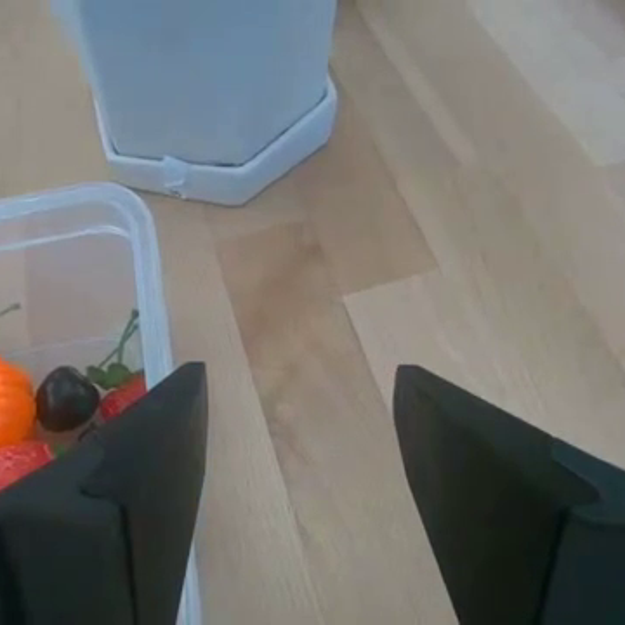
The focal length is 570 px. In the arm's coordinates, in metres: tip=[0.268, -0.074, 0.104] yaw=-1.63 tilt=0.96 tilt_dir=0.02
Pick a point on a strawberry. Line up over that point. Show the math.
Strawberry: at (14, 459)
Where the gripper would land: (307, 540)
Gap right in the image ≈ -0.093 m
Gap up in the image ≈ 0.017 m
Image right, in the arm's axes = (cos(yaw), sin(yaw)) = (cos(-1.63), sin(-1.63)) = (-0.059, -0.998)
Image up, in the arm's axes = (-sin(yaw), cos(yaw)) = (0.998, -0.059)
Move = gap right × image right + gap up × image up = -0.093 × (-0.059, -0.998) + 0.017 × (0.998, -0.059) = (0.022, 0.092) m
Target = tip + move = (0.268, -0.074) + (0.022, 0.092) = (0.290, 0.018) m
Length of the move = √(0.022² + 0.092²) = 0.095 m
Lined up to begin with (within 0.02 m)? 0.095 ≥ 0.02, so no
